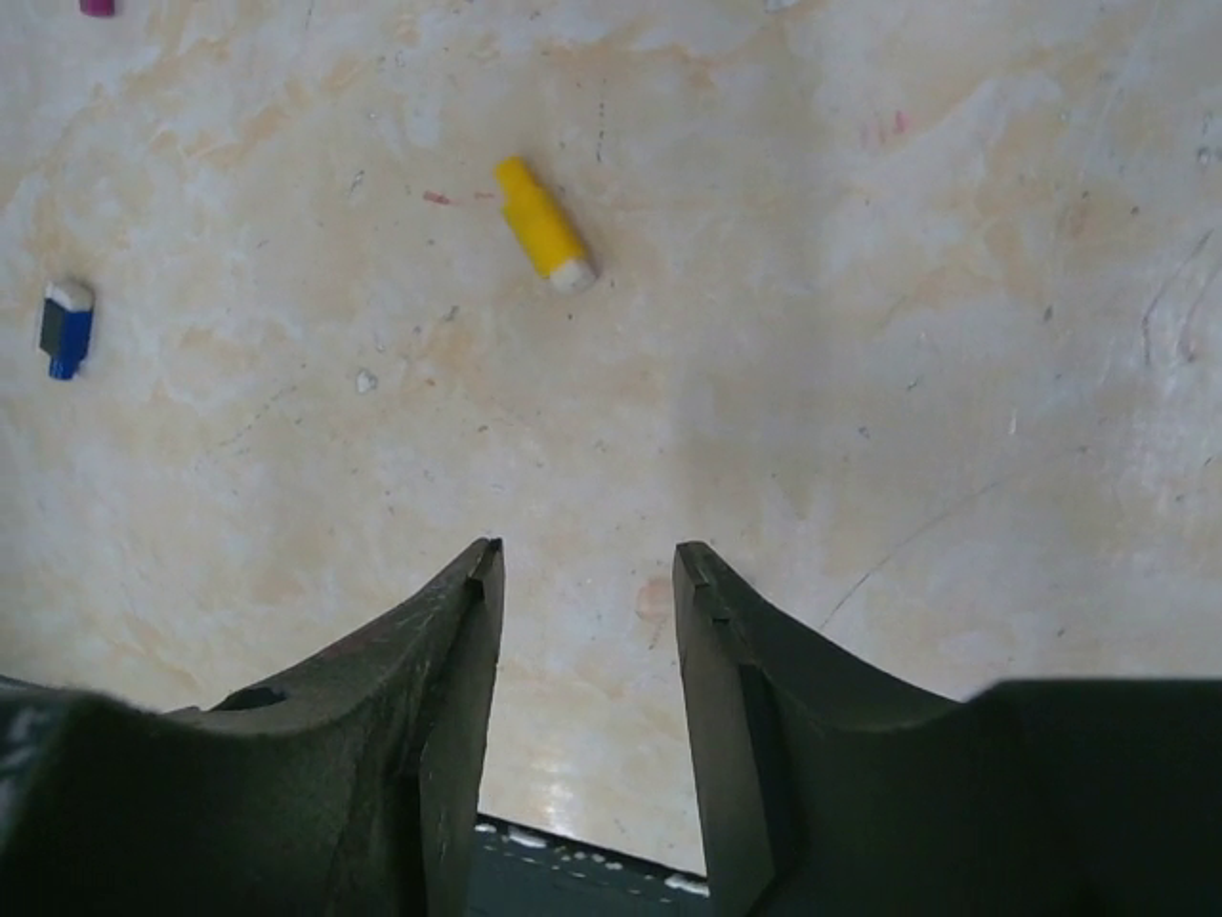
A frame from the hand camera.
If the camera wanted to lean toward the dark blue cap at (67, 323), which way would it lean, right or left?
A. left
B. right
A.
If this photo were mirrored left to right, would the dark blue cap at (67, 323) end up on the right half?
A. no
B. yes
B.
